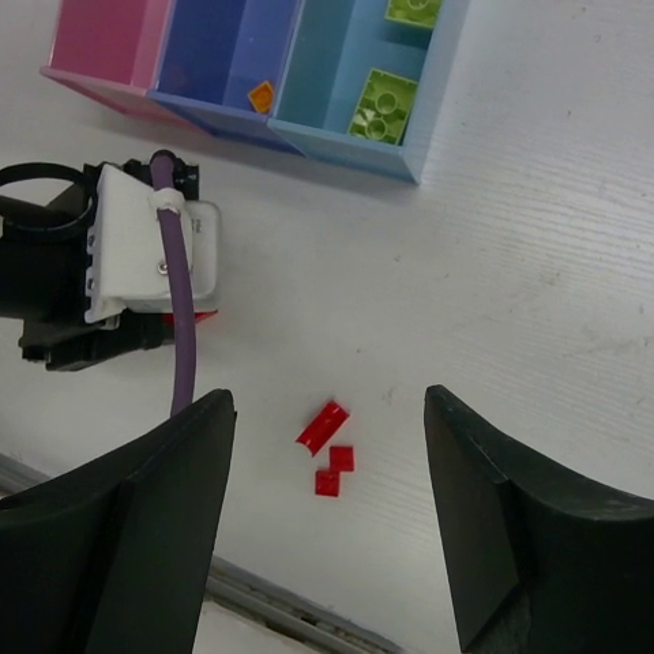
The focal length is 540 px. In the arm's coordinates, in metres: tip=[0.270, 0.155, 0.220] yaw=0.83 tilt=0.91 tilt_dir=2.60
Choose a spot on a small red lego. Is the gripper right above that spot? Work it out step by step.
Small red lego: pixel (331, 418)
Spot straight below the gripper: (417, 363)
Offset right in the picture: about -0.055 m
Offset up in the picture: about -0.036 m
Picture right, in the arm's axes = (cos(yaw), sin(yaw)) = (cos(0.83), sin(0.83)) = (0.675, 0.738)
Picture up, in the arm's axes = (-sin(yaw), cos(yaw)) = (-0.738, 0.675)
Move = offset right * picture right + offset up * picture up = -0.055 * (0.675, 0.738) + (-0.036) * (-0.738, 0.675) = (-0.011, -0.065) m
Target = tip + move = (0.270, 0.155) + (-0.011, -0.065) = (0.259, 0.090) m
Length of the move = sqrt((-0.011)^2 + (-0.065)^2) = 0.066 m
Lined up (within 0.02 m)? 0.066 >= 0.02, so no
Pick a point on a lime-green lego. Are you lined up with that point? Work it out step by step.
Lime-green lego: pixel (386, 105)
Spot straight below the gripper: (417, 363)
Offset right in the picture: about -0.013 m
Offset up in the picture: about 0.155 m
Picture right, in the arm's axes = (cos(yaw), sin(yaw)) = (cos(0.83), sin(0.83)) = (0.675, 0.738)
Picture up, in the arm's axes = (-sin(yaw), cos(yaw)) = (-0.738, 0.675)
Move = offset right * picture right + offset up * picture up = -0.013 * (0.675, 0.738) + 0.155 * (-0.738, 0.675) = (-0.123, 0.095) m
Target = tip + move = (0.270, 0.155) + (-0.123, 0.095) = (0.147, 0.250) m
Length of the move = sqrt((-0.123)^2 + 0.095^2) = 0.155 m
Lined up (within 0.02 m)? 0.155 >= 0.02, so no
